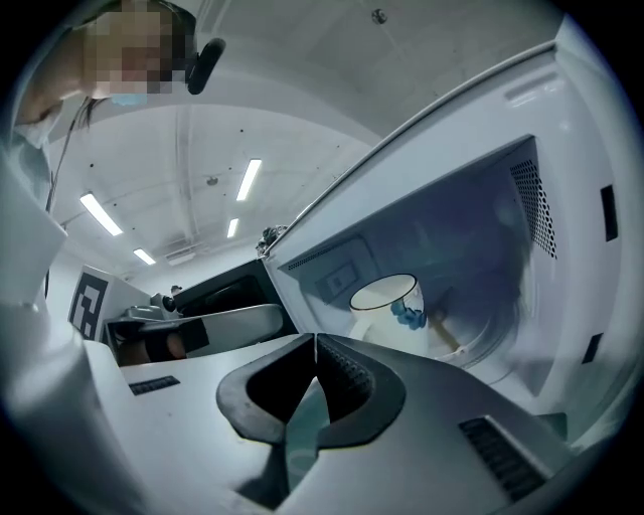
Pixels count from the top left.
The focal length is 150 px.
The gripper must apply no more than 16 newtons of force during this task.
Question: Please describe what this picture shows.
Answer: A wide-angle view from a gripper shows a white mug inside an open, microwave-like compartment, with a person at the upper left and lights on the ceiling of the room.

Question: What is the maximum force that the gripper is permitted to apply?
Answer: The gripper is permitted to apply a maximum of 16 newtons.

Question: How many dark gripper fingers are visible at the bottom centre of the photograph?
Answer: There are two dark gripper fingers.

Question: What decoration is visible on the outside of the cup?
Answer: A blue floral design

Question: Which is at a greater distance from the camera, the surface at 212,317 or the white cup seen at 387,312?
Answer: Of the surface at 212,317 and the white cup seen at 387,312, the one with the larger depth is the white cup seen at 387,312.

